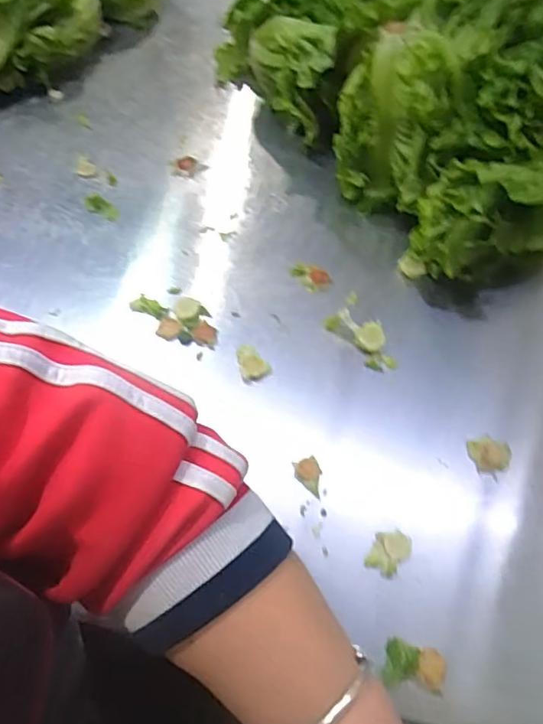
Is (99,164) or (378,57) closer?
(378,57)

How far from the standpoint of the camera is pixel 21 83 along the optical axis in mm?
691

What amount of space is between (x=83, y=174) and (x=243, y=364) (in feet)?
0.975

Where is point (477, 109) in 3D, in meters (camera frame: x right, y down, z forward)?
(0.190, -0.232, 0.530)

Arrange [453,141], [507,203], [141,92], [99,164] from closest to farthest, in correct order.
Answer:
1. [507,203]
2. [453,141]
3. [99,164]
4. [141,92]

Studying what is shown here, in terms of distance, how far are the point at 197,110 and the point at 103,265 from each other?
0.256m

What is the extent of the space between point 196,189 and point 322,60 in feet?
0.595

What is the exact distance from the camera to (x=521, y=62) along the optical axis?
0.514m

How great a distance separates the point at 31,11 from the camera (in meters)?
0.668

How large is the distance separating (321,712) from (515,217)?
430mm

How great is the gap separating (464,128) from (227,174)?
0.821 ft

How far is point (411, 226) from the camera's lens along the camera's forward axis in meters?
0.598

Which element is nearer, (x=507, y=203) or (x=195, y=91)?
(x=507, y=203)

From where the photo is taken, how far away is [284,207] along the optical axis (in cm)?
62.8

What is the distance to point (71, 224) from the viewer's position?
0.598 metres

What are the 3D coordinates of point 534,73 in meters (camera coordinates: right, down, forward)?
(0.235, -0.256, 0.513)

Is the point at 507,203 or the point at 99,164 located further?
the point at 99,164

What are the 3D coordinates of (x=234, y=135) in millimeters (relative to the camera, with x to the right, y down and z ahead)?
(-42, -259, 672)

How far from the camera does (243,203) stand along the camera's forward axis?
2.037 ft

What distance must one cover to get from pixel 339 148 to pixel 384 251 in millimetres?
116

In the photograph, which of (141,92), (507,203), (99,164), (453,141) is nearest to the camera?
(507,203)

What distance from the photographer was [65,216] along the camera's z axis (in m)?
0.605

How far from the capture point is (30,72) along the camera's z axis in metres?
0.689
